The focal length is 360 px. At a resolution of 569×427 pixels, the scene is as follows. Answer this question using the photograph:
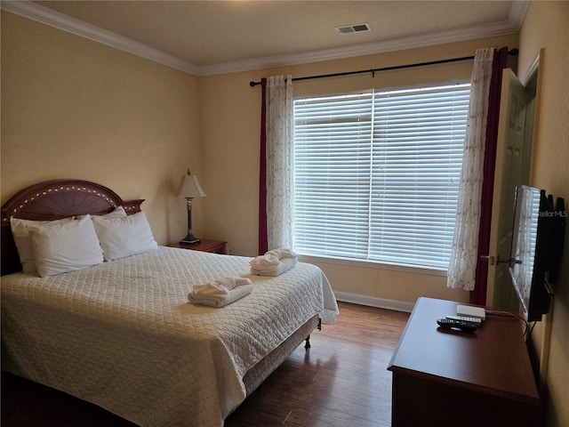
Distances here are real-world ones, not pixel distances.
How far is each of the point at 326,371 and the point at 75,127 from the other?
2.98 m

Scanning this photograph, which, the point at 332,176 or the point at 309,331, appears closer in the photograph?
the point at 309,331

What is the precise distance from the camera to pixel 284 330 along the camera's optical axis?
92.0 inches

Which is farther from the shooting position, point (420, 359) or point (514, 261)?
point (514, 261)

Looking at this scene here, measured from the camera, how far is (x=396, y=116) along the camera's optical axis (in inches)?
145

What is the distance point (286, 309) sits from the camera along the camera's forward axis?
7.81 ft

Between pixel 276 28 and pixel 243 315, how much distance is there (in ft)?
8.40

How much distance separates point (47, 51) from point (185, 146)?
5.73ft

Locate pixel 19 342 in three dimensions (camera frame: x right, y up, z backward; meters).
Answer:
(-1.73, -0.84, -2.36)

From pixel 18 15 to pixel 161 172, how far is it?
185cm

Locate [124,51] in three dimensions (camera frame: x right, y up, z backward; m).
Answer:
(-1.61, 1.63, -3.64)

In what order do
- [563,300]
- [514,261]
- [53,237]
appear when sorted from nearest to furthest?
[563,300] < [514,261] < [53,237]

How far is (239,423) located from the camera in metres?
2.12

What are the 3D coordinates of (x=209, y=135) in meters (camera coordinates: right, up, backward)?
(-0.97, 1.00, -4.68)

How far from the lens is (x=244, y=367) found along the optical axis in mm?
1938

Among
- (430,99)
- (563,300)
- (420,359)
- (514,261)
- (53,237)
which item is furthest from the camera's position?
(430,99)

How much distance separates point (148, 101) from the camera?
3959mm

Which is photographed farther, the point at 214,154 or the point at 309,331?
the point at 214,154

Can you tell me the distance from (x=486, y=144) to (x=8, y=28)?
13.1 ft

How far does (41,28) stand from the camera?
9.68 ft

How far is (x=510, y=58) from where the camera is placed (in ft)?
10.4

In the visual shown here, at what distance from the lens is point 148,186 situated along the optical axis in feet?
13.2

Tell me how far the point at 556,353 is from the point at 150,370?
1.81 meters
